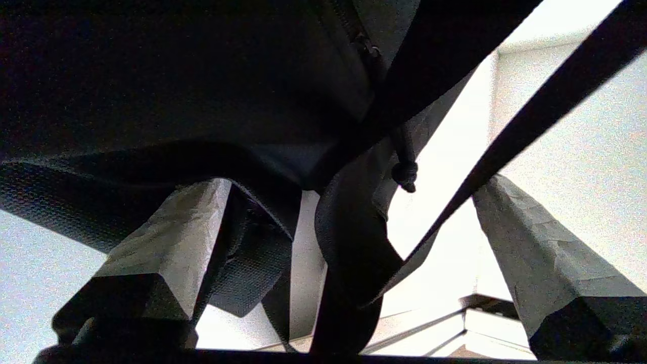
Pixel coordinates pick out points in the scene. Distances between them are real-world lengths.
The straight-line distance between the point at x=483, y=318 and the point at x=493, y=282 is 7 cm.
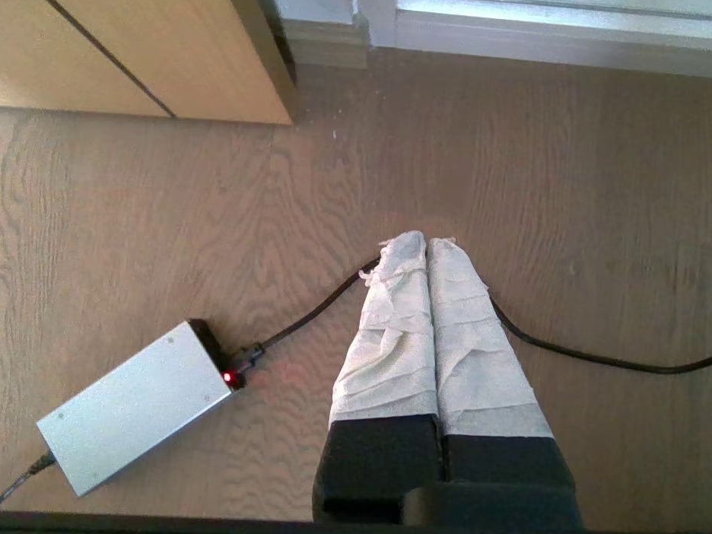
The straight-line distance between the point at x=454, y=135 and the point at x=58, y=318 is 57 cm.
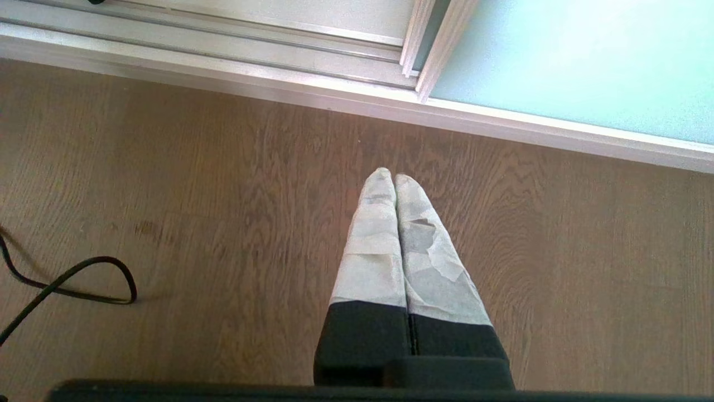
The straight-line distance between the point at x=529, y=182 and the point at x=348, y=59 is 39 cm.
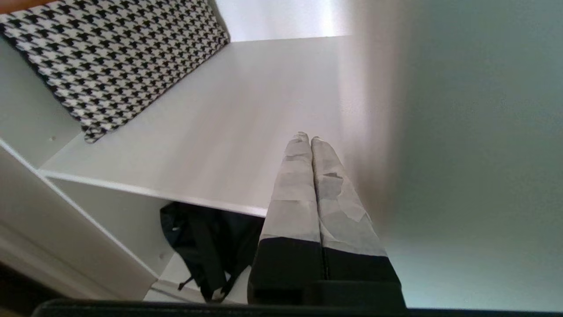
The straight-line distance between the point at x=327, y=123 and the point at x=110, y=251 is 58 cm.
